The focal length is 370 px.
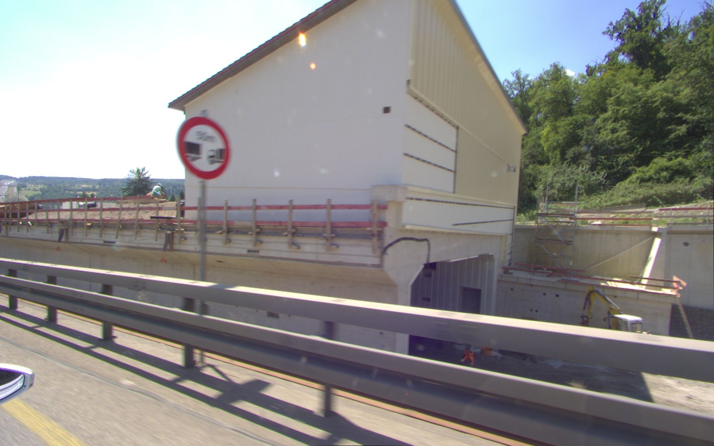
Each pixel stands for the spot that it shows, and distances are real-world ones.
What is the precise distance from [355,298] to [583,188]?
51703 millimetres

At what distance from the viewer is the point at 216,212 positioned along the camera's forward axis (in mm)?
14685

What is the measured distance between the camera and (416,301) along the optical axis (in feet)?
95.5

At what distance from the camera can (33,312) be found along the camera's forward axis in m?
6.96

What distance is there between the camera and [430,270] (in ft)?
93.5

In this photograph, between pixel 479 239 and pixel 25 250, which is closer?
pixel 479 239

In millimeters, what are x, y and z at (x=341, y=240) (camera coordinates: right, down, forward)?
(-496, 308, 11039)

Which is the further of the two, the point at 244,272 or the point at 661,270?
the point at 661,270

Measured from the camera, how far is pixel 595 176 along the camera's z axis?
171ft

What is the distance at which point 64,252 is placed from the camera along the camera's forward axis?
23846 mm

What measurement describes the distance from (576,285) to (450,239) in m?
14.0

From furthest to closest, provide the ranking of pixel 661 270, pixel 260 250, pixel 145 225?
pixel 661 270 → pixel 145 225 → pixel 260 250

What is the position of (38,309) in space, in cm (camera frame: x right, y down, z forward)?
(-659, 158, 753)

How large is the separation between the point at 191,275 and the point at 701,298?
3084 centimetres

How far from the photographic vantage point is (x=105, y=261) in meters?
20.9

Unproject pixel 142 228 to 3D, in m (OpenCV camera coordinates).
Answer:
(-9.76, -0.06, 16.58)

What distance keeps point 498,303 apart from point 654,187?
3751 cm

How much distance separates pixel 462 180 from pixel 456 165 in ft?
2.98

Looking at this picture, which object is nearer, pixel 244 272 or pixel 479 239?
pixel 244 272

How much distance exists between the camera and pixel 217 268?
15631 millimetres

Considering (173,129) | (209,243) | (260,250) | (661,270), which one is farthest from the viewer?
(661,270)

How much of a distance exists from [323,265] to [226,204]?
4689 mm

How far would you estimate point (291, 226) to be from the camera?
466 inches
